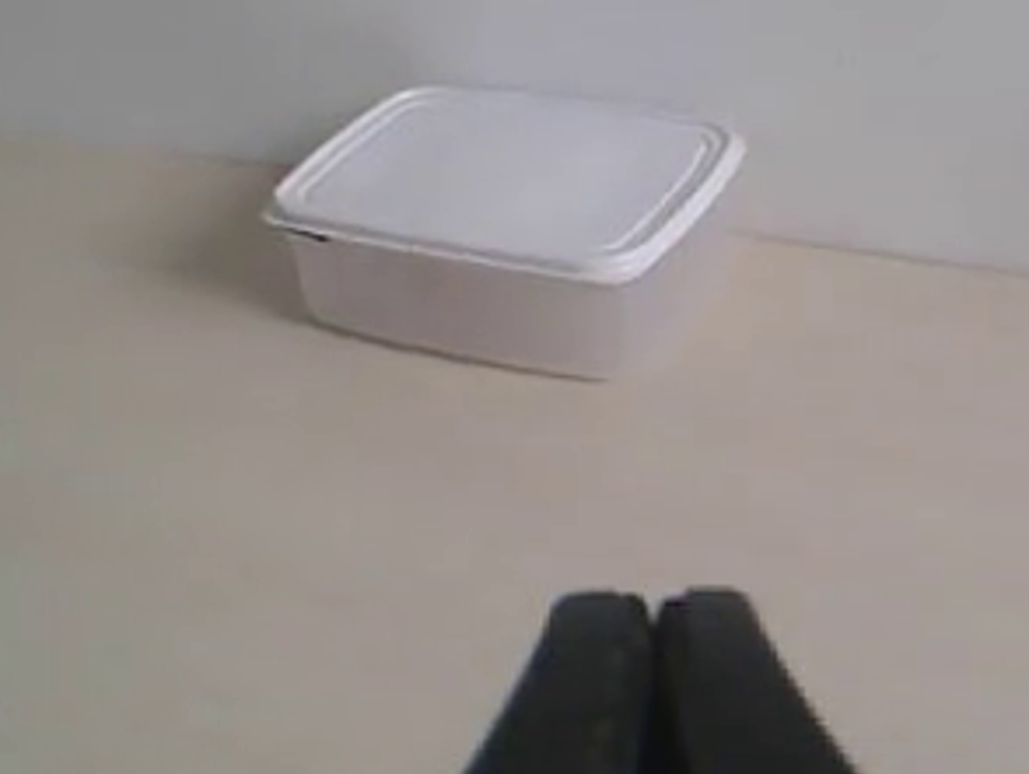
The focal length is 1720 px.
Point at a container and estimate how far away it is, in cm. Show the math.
Pixel: (533, 232)
Edges: (282, 188), (711, 259)
Size in pixels = sqrt((711 - 282)**2 + (259 - 188)**2) = 435 px
Real size ~ 18.6 cm
Distance = focal length * real size / size in pixels = 1720 * 18.6 / 435 = 73.5 cm
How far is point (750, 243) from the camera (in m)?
0.784
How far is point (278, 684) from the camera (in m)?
0.576
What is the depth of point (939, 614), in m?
0.574
